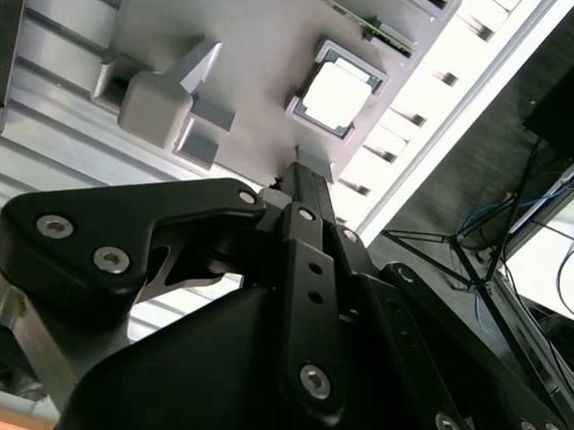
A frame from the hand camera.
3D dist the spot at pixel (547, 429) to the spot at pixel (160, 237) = 9.0 cm
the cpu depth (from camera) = 30.7 cm
